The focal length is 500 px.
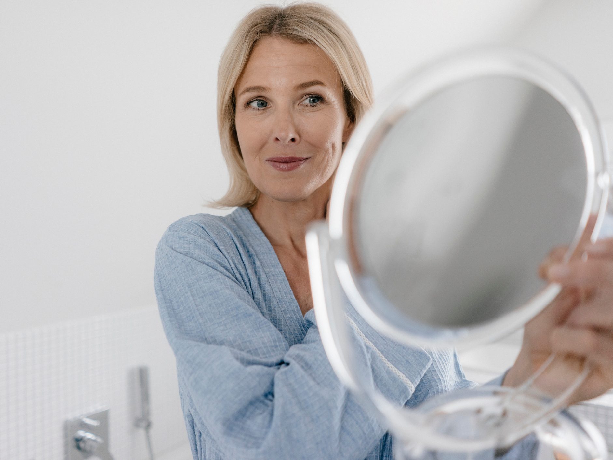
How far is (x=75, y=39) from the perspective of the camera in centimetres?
101

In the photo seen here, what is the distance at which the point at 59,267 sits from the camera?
3.43ft

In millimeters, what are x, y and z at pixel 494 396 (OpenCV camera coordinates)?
(118, 105, 311)

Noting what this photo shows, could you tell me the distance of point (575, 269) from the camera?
250mm

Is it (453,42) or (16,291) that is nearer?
(16,291)

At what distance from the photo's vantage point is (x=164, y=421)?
136 cm

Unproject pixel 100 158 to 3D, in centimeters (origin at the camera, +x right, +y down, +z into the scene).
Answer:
(-46, -16, 110)

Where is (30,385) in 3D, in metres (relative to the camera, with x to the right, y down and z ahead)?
(-0.57, 0.32, 1.03)

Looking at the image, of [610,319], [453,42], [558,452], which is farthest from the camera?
[453,42]

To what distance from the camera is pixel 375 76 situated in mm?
1642

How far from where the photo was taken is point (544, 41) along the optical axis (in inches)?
85.1

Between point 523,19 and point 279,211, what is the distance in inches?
76.0

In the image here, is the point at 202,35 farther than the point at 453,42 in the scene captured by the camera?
No

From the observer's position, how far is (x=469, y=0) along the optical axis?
1685 mm

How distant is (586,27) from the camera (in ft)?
6.73

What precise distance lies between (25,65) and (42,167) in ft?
0.63

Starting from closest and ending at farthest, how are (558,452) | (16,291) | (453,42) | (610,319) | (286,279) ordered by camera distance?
1. (610,319)
2. (558,452)
3. (286,279)
4. (16,291)
5. (453,42)

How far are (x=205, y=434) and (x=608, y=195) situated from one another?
1.54ft

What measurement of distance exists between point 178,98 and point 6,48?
414mm

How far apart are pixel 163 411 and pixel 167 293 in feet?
3.17

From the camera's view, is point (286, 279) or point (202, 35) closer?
point (286, 279)

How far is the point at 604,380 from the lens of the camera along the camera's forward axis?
0.29 m

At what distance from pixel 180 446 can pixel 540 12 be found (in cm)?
220
